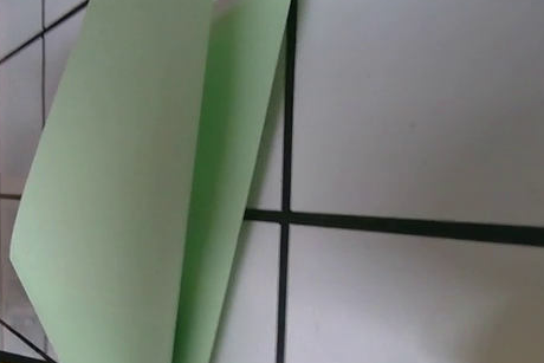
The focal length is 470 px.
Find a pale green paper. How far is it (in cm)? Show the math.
Pixel: (103, 212)
Edge pixels: (18, 212), (184, 231)
Apparent span = sqrt((184 - 18)**2 + (231 - 212)**2) = 167 px
True span ~ 4.7 cm
Distance = focal length * true span / apparent span = 470 * 4.7 / 167 = 13.2 cm
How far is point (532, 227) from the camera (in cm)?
9.0
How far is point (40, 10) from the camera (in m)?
0.281
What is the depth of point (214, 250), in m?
0.160
